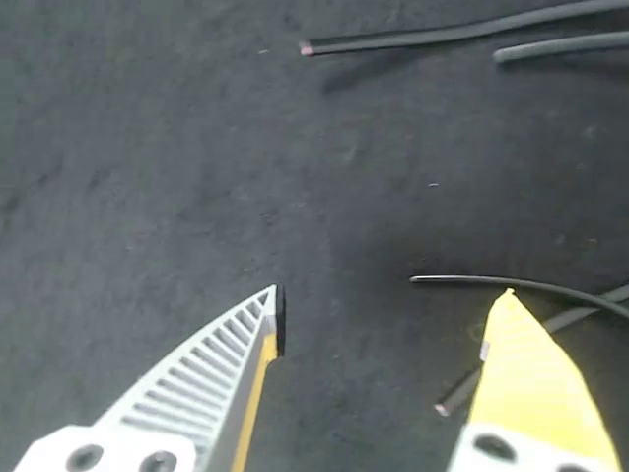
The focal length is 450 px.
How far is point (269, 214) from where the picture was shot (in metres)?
0.16

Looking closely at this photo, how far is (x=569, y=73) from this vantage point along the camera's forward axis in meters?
0.15

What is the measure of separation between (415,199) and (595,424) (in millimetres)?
92

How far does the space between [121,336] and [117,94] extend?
9.0 cm

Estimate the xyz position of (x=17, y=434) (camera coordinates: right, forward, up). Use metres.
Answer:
(-0.119, 0.177, -0.079)

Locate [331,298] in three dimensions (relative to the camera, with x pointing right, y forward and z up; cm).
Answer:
(0.6, 16.2, -2.3)

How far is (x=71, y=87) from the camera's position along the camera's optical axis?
16.3 centimetres

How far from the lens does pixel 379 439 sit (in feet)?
0.54

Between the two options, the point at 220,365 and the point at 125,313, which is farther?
the point at 125,313

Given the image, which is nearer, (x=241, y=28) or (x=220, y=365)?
(x=220, y=365)

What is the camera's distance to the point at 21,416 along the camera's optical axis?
0.578ft

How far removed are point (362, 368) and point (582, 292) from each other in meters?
0.08

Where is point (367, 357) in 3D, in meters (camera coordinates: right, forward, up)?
(0.019, 0.163, -0.044)

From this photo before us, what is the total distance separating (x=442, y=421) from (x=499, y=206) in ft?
0.26

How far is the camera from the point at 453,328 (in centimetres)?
16.0

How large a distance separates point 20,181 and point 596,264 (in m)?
0.21

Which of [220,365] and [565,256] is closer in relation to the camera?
[220,365]

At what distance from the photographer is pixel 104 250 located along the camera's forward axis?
16.8 centimetres

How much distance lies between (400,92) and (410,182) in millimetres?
31

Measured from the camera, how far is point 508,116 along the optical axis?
0.497 feet

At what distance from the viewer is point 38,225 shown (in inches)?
6.65
